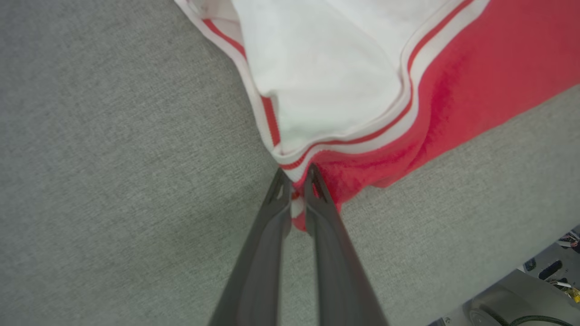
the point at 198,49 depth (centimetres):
11.1
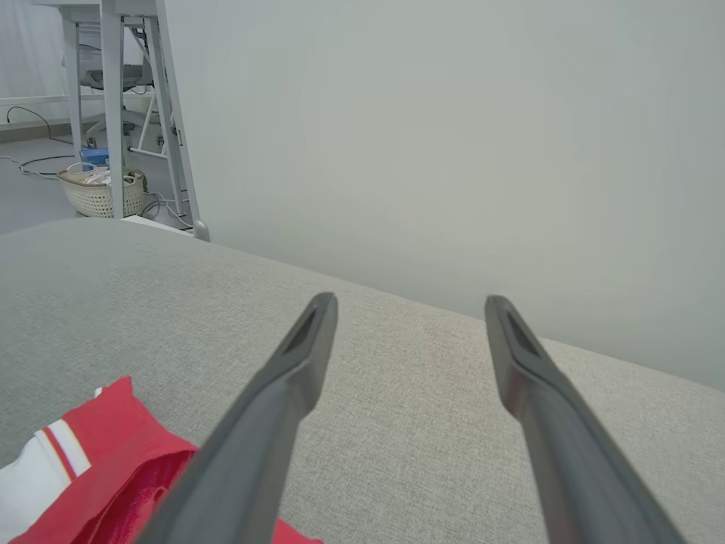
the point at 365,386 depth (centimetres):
34.1
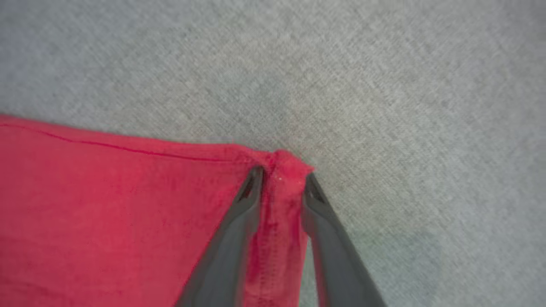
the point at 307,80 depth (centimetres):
9.2
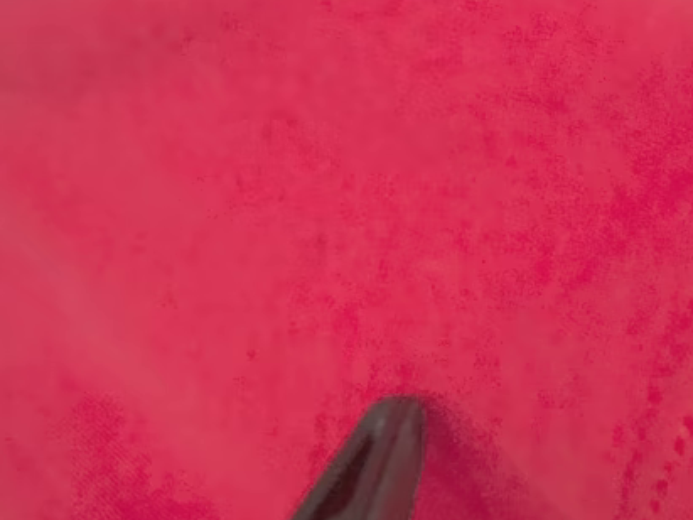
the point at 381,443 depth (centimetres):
9.9
